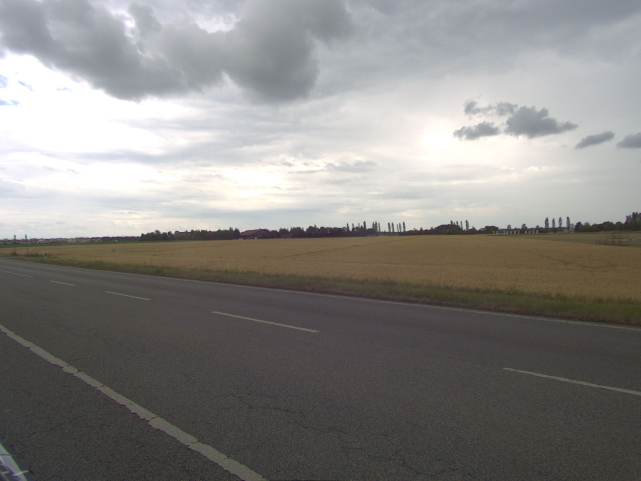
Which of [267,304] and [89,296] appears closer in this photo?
[267,304]

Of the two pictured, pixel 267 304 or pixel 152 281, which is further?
pixel 152 281

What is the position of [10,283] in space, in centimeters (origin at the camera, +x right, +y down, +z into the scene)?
(-1290, 171, 1613)

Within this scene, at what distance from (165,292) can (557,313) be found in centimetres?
1069

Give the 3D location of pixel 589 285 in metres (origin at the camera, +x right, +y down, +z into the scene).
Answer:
(8.34, 1.37, 12.75)

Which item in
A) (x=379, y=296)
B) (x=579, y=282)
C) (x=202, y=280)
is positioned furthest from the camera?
(x=202, y=280)

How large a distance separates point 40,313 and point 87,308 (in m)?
0.95

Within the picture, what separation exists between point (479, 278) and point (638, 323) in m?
7.86

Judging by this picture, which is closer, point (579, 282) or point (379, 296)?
point (379, 296)

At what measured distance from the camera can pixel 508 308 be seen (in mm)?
8850

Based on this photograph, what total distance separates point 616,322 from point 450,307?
302cm

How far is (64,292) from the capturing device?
41.3 feet

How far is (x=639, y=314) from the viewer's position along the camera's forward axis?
300 inches

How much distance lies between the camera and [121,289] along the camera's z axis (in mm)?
13255

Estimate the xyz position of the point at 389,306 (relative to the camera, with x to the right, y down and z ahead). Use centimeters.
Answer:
(162, 151, 949)

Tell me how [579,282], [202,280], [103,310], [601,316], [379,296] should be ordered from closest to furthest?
[601,316], [103,310], [379,296], [579,282], [202,280]

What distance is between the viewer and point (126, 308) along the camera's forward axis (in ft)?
30.5

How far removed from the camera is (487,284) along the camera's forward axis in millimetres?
13297

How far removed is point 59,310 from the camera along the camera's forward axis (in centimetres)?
887

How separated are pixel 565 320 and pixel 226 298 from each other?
26.3ft

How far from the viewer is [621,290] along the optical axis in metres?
11.5

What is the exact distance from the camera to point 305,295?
38.1 feet

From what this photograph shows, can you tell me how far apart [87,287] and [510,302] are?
1375cm
